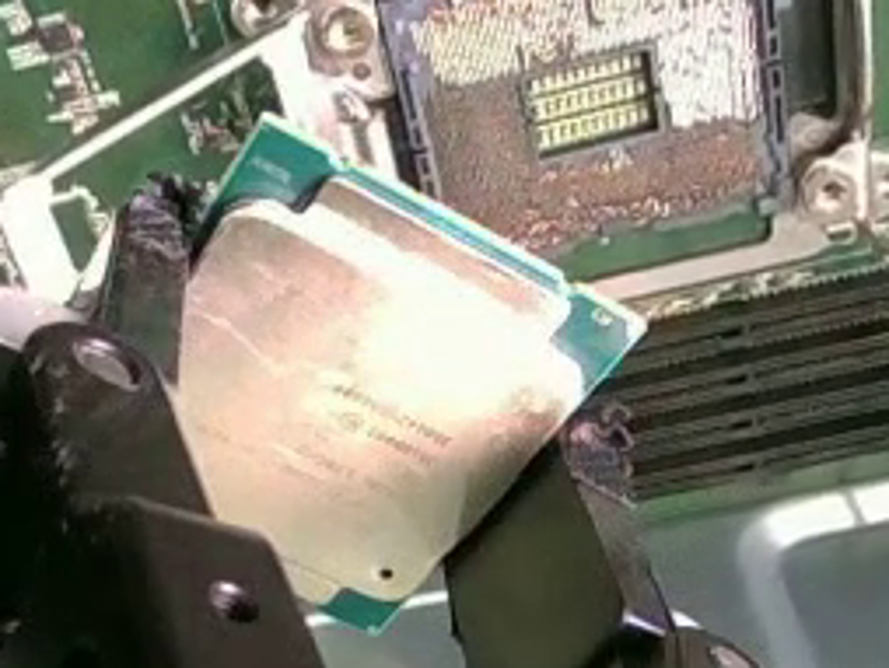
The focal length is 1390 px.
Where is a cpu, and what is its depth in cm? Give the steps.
Pixel: (365, 372)
Edge pixels: (193, 204), (506, 488)
Apparent span = √((506 − 193)² + (488 − 204)²) = 423 px
Actual span ≈ 4.5 cm
Distance = focal length × actual span ÷ apparent span = 1390 × 4.5 ÷ 423 = 14.8 cm
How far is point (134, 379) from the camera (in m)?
0.115
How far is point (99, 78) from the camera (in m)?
0.223
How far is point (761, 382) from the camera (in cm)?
25.3
